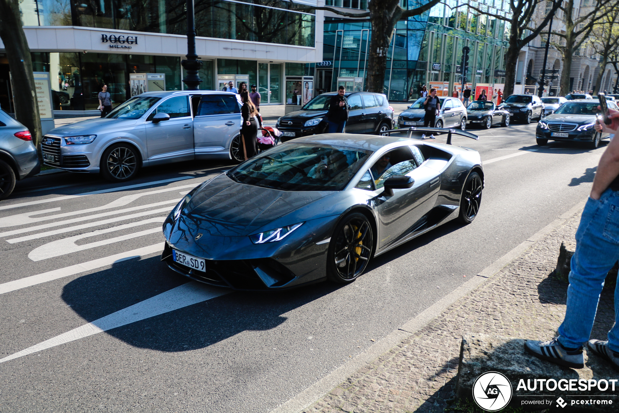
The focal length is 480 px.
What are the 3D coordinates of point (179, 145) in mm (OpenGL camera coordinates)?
(-2807, 1320, -10484)

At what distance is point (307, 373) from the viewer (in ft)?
10.5

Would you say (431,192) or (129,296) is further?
(431,192)

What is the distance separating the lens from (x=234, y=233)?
412 cm

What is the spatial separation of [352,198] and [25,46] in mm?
9405

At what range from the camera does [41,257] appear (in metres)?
5.20

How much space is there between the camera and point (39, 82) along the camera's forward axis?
12.5m

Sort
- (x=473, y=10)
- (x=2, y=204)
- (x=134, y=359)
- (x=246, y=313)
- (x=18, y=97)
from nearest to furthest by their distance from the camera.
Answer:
(x=134, y=359)
(x=246, y=313)
(x=2, y=204)
(x=18, y=97)
(x=473, y=10)

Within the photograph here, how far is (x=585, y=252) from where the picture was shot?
8.46 ft

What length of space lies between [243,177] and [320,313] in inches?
74.9

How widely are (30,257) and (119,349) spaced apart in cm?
246

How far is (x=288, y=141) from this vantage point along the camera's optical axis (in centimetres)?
614

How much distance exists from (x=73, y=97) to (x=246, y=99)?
19.4m

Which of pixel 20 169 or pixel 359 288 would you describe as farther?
pixel 20 169

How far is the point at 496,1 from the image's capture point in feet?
189

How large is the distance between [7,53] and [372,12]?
542 inches

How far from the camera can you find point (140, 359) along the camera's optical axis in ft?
10.8

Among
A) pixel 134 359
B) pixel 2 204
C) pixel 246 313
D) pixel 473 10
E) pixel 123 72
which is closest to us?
pixel 134 359

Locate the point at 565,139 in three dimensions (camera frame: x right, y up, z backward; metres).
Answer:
(8.63, 2.25, -16.34)

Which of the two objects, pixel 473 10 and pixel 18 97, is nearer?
pixel 18 97

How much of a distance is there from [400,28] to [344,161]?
42.5m

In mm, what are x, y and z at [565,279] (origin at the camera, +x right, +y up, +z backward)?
(2453, -704, -4645)

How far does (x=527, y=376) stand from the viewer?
2.59m
